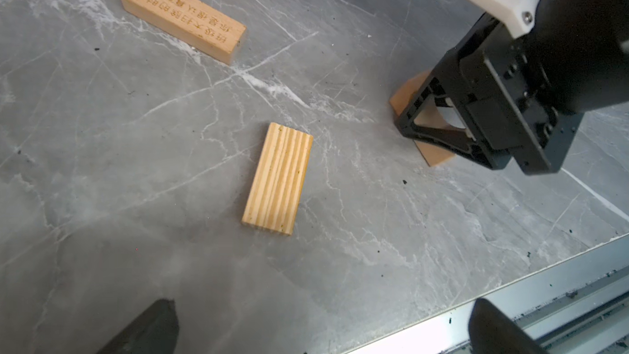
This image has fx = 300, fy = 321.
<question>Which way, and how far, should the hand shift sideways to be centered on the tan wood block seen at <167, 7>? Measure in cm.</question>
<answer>left: 9.9 cm</answer>
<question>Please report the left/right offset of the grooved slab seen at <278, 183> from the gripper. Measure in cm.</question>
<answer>left: 2.5 cm</answer>
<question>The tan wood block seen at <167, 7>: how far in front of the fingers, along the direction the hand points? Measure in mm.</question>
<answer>about 153 mm</answer>
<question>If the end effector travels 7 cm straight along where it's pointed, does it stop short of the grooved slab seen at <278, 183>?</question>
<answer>yes</answer>
